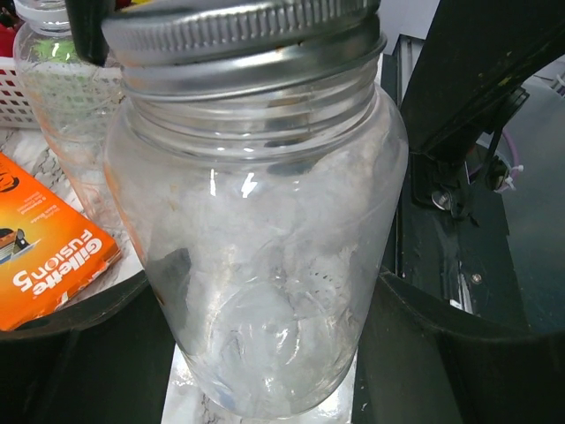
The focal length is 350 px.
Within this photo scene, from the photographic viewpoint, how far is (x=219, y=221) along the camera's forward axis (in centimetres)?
6.2

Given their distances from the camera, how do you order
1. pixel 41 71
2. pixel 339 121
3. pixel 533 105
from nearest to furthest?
pixel 339 121, pixel 41 71, pixel 533 105

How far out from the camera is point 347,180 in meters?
0.066

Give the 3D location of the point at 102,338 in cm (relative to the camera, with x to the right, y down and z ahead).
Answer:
(-4.2, 2.8, 7.9)

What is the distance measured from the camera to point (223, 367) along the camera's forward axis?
10.0 cm

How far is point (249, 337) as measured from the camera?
86 mm

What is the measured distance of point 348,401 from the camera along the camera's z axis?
0.871 feet

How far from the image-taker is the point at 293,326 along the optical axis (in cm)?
8.4

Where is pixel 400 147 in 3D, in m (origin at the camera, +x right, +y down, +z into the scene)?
(0.026, -0.015, 0.078)

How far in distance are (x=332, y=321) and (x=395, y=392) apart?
2.6cm

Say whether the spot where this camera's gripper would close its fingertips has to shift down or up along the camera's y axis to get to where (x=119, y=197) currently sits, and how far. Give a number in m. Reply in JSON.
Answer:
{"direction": "up", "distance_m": 0.023}

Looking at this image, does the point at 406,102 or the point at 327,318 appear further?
the point at 406,102

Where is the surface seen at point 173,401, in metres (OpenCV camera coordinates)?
(-0.080, 0.134, 0.247)

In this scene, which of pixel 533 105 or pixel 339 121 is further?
pixel 533 105

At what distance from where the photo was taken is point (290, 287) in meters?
0.074

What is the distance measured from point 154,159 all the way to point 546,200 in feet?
1.697

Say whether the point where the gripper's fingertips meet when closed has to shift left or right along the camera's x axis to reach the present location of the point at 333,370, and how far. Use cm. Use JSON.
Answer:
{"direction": "right", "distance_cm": 2.2}

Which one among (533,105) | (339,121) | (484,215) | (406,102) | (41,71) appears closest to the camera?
(339,121)

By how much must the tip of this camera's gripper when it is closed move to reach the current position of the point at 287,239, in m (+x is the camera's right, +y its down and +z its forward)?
(0.007, -0.014, -0.084)

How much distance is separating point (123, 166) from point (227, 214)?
23 millimetres

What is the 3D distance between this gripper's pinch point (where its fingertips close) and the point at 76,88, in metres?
0.156

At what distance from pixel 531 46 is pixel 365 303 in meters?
0.073

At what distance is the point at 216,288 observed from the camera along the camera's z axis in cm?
7.3

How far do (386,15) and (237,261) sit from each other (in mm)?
693

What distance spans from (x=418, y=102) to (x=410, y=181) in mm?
333

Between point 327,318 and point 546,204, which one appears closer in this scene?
point 327,318

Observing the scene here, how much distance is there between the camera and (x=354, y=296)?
0.089 metres
